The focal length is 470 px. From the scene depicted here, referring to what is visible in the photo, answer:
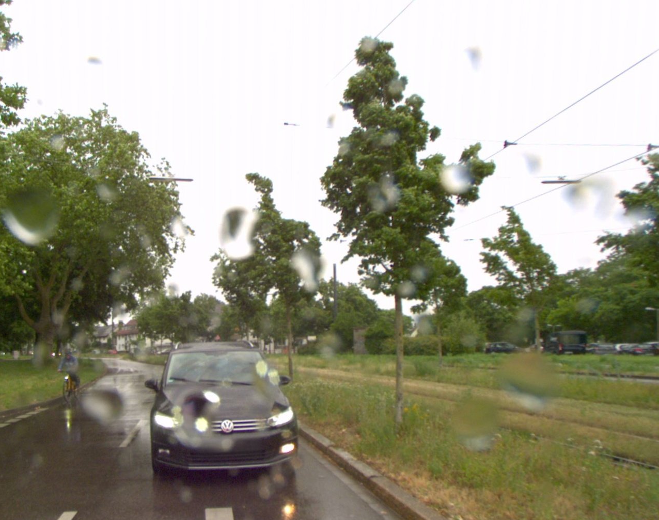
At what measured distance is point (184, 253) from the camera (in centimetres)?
2767

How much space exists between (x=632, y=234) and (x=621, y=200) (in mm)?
960

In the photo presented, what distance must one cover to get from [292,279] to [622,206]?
8608mm

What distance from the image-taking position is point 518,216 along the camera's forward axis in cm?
2012

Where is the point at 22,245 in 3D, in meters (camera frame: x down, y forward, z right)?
(-0.99, 19.71, -14.24)

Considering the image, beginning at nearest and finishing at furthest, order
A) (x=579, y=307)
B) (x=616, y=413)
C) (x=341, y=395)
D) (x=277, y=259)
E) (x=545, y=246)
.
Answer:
(x=341, y=395), (x=616, y=413), (x=277, y=259), (x=545, y=246), (x=579, y=307)

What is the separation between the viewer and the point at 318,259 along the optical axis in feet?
50.1

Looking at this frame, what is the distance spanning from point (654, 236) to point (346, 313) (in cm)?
4475

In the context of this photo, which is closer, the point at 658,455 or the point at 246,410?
the point at 246,410

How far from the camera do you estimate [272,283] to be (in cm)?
1394

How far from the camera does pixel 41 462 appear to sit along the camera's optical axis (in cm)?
590

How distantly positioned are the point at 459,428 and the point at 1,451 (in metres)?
7.70

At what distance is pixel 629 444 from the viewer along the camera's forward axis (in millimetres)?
8113

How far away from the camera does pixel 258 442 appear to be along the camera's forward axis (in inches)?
195

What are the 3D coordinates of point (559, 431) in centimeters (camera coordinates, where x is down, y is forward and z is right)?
(305, 907, 383)

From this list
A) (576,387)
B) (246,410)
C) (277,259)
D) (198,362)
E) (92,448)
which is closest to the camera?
(246,410)

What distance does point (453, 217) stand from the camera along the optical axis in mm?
7475

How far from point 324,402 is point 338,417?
53 cm

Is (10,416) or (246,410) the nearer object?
(246,410)

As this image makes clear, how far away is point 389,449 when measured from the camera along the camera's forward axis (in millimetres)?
5897

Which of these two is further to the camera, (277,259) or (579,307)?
(579,307)

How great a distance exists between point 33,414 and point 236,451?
9600 millimetres

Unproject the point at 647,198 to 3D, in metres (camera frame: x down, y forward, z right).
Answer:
(-1.32, 15.33, 7.80)
